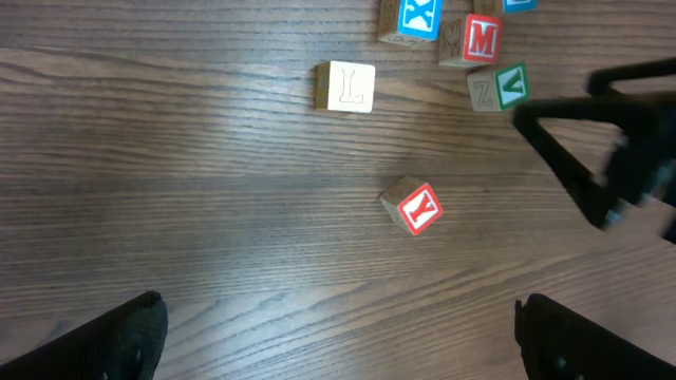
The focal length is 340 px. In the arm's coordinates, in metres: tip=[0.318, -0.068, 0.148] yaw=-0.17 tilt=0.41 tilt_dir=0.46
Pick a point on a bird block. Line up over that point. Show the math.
Bird block: at (409, 200)
Going straight down, the gripper lands at: (262, 192)
Error right in the picture ≈ 0.100 m
Error up in the picture ≈ -0.006 m
Picture right, in the arm's axes = (cos(yaw), sin(yaw)) = (cos(-0.17), sin(-0.17)) = (0.986, -0.169)
Picture up, in the arm's axes = (-sin(yaw), cos(yaw)) = (0.169, 0.986)
Move = error right × picture right + error up × picture up = 0.100 × (0.986, -0.169) + (-0.006) × (0.169, 0.986) = (0.098, -0.023) m
Target = tip + move = (0.318, -0.068) + (0.098, -0.023) = (0.416, -0.091) m
Distance to move = √(0.098² + (-0.023)²) = 0.101 m
Lined up before the move (within 0.02 m)? 0.101 ≥ 0.02, so no
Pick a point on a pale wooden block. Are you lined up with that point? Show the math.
Pale wooden block: at (409, 20)
Going straight down, the gripper lands at: (262, 192)
Error right in the picture ≈ 0.091 m
Error up in the picture ≈ 0.113 m
Picture right, in the arm's axes = (cos(yaw), sin(yaw)) = (cos(-0.17), sin(-0.17)) = (0.986, -0.169)
Picture up, in the arm's axes = (-sin(yaw), cos(yaw)) = (0.169, 0.986)
Move = error right × picture right + error up × picture up = 0.091 × (0.986, -0.169) + 0.113 × (0.169, 0.986) = (0.109, 0.096) m
Target = tip + move = (0.318, -0.068) + (0.109, 0.096) = (0.427, 0.028) m
Distance to move = √(0.109² + 0.096²) = 0.145 m
Lined up (within 0.02 m)? 0.145 ≥ 0.02, so no
